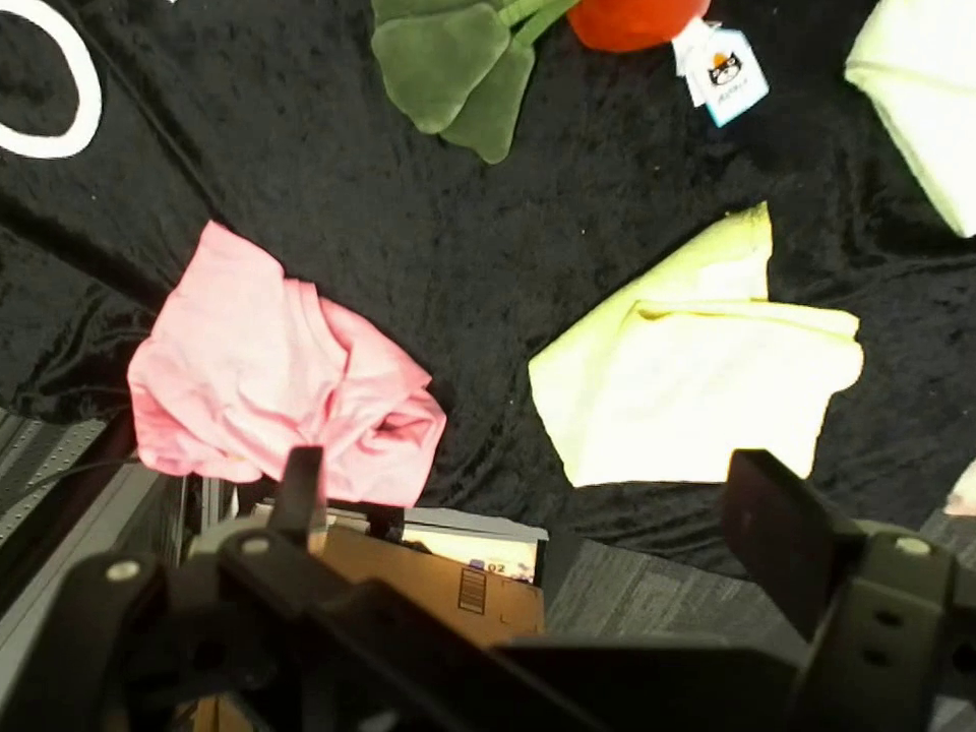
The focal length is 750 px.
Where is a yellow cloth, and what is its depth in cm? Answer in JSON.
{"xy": [699, 398], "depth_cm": 50.5}
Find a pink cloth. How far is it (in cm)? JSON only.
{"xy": [266, 356], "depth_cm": 54.0}
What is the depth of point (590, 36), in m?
0.390
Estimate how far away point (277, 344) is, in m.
0.536
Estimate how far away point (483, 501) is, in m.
0.608
